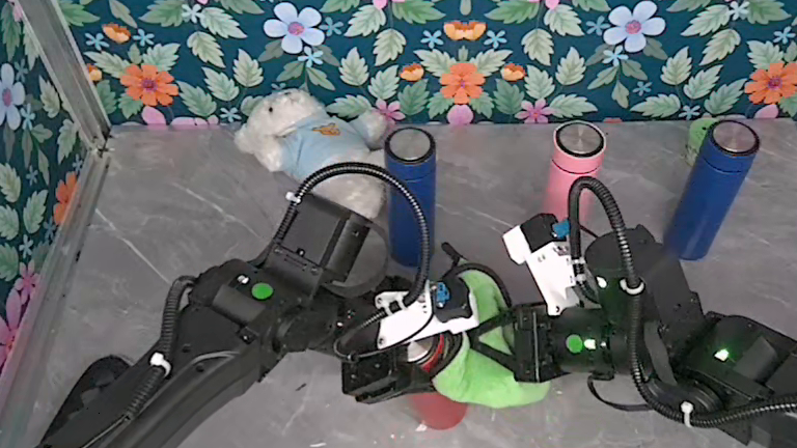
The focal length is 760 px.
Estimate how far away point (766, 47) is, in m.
1.149
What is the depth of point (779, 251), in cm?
107.8
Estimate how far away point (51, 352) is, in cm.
99.5
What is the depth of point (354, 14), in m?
1.102
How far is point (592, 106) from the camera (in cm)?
124.0
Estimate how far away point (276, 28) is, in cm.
111.2
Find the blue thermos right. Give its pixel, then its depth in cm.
(711, 188), 96.5 cm
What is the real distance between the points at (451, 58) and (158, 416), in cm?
79.7
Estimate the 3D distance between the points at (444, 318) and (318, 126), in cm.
52.8
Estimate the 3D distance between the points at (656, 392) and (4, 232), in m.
0.875
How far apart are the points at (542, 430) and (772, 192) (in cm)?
53.8
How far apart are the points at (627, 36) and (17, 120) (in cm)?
88.6
